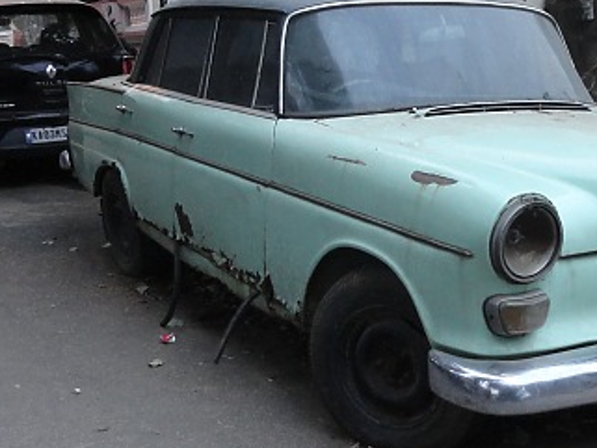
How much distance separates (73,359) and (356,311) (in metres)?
1.90

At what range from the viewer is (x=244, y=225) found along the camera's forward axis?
14.5 feet

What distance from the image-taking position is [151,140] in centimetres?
549

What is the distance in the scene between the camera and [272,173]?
4.14 metres

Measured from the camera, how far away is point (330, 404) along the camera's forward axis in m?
3.83

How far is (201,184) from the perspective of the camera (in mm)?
4830

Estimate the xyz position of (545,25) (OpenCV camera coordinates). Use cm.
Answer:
(121, -97, 478)

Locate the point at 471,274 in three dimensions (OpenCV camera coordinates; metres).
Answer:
(0.54, 0.16, 3.07)

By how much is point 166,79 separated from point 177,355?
1563 mm

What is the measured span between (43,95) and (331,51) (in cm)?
549

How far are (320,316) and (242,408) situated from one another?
2.25ft

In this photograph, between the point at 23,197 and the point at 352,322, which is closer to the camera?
the point at 352,322

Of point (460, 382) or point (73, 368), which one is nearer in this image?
point (460, 382)

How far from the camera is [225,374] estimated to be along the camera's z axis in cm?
464

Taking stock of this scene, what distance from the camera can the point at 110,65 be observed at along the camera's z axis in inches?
368

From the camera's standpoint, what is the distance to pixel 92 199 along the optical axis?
358 inches

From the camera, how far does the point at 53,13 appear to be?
9469 millimetres

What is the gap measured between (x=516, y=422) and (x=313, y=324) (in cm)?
88

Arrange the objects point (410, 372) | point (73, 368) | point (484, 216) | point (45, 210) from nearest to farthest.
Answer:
point (484, 216), point (410, 372), point (73, 368), point (45, 210)

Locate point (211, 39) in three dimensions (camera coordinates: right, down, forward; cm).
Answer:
(-43, -92, 508)

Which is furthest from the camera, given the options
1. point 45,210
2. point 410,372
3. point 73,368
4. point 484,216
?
point 45,210

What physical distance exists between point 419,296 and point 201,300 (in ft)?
9.01
